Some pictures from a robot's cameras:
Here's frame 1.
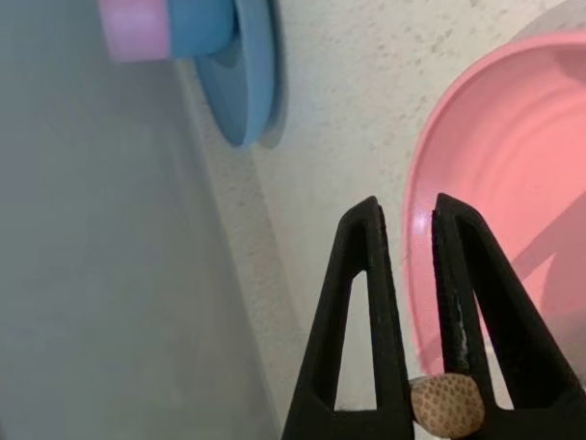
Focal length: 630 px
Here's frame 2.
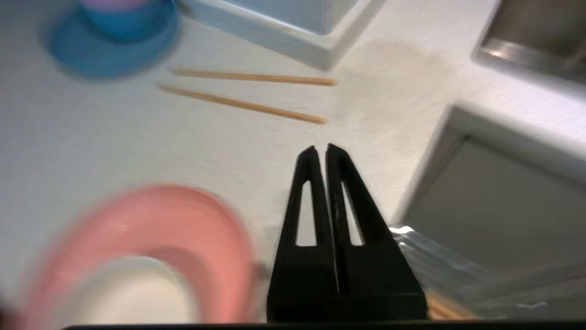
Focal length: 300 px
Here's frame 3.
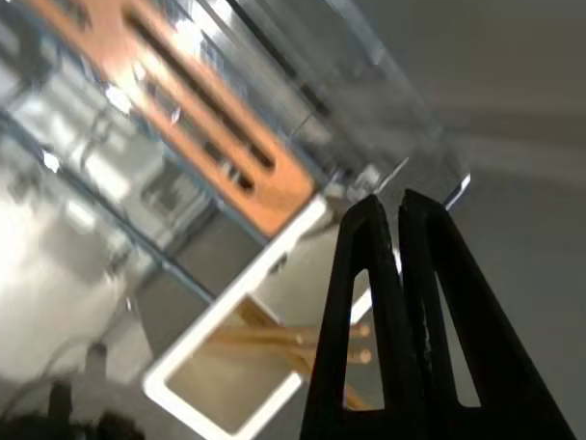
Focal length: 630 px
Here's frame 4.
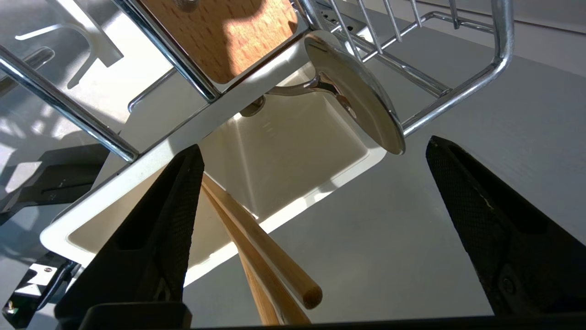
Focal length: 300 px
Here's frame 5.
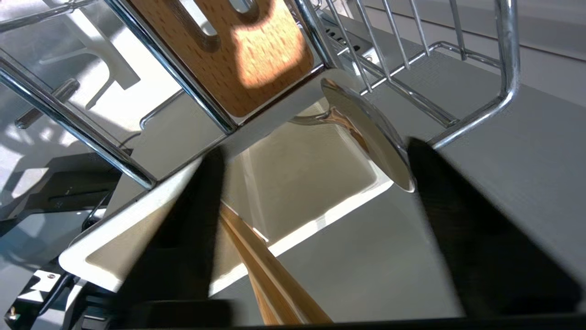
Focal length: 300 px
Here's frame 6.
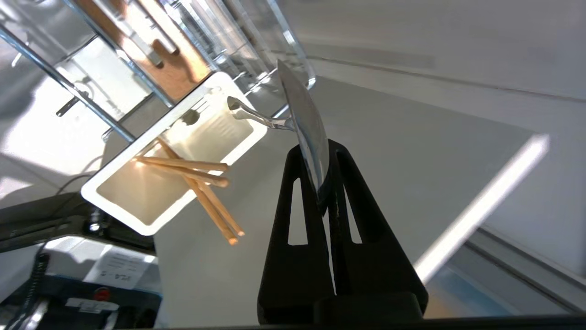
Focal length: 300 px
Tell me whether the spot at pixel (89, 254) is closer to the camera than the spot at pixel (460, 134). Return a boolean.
False
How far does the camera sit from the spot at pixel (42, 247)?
The distance from the camera to the spot at pixel (42, 247) is 57.8 centimetres.
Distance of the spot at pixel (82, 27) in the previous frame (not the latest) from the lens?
The spot at pixel (82, 27) in the previous frame (not the latest) is at a depth of 58.3 centimetres.
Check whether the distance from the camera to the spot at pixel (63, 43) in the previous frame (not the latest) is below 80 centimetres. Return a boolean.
True
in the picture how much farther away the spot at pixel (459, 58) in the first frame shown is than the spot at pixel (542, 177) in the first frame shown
The additional distance from the camera to the spot at pixel (459, 58) in the first frame shown, beyond the spot at pixel (542, 177) in the first frame shown, is 4.2 centimetres.
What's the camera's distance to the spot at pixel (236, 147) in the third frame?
Along the camera's viewing axis, the spot at pixel (236, 147) in the third frame is 34.9 centimetres out.
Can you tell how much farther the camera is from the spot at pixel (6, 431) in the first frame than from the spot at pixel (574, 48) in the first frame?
With the spot at pixel (574, 48) in the first frame set to zero depth, the spot at pixel (6, 431) in the first frame sits at 36.2 centimetres.
